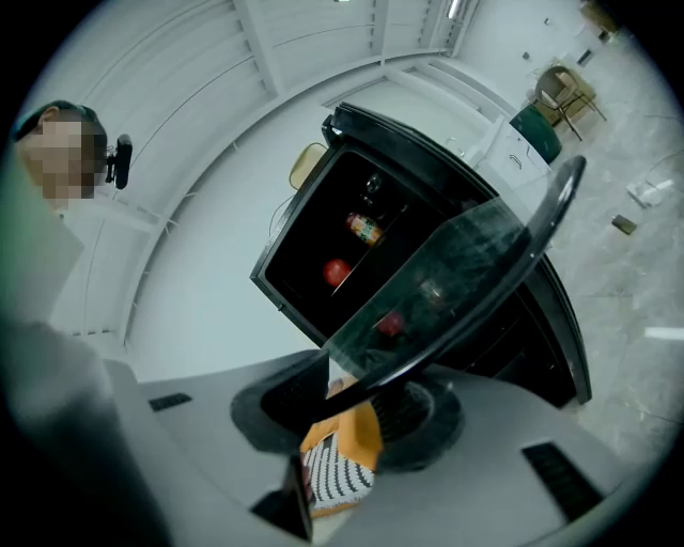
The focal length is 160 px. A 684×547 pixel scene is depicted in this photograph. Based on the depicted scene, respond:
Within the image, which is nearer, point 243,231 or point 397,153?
point 397,153

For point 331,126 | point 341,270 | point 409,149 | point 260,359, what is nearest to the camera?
point 409,149

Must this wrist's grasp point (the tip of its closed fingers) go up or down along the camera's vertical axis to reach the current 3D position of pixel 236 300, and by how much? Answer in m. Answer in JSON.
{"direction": "down", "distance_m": 0.153}

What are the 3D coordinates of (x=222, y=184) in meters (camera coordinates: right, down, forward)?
(-1.163, -0.831, 1.185)

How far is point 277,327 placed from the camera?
3.262ft

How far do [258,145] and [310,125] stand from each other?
0.55 metres

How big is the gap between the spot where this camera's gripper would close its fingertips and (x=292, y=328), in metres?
1.00

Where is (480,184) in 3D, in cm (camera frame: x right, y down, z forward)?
(16.9, -11.1, 15.3)

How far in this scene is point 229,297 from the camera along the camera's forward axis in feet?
3.42

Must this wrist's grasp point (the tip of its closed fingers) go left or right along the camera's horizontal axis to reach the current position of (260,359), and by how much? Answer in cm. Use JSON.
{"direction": "left", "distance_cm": 60.3}

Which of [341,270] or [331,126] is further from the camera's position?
[341,270]

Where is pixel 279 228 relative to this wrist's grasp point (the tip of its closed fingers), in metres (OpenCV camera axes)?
(-0.126, -0.141, 0.193)

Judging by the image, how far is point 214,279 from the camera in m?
1.07

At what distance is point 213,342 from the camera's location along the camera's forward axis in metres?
1.01

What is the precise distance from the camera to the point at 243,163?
3.931 feet

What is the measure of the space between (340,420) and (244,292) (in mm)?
990

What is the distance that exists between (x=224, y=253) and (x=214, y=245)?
163 millimetres

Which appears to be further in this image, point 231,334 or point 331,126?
point 231,334

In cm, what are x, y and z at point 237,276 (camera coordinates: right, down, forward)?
(-79.7, 2.7, 105.3)

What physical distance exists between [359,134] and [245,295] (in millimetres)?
1176

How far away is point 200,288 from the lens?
3.523 ft

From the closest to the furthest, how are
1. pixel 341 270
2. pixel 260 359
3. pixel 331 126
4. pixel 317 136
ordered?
pixel 331 126 → pixel 341 270 → pixel 260 359 → pixel 317 136

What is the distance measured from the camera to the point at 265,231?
1077 mm

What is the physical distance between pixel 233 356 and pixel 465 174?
59.45 inches

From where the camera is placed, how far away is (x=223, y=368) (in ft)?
3.24

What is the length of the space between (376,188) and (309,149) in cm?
15.3

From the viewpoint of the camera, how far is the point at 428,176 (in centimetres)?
18.6
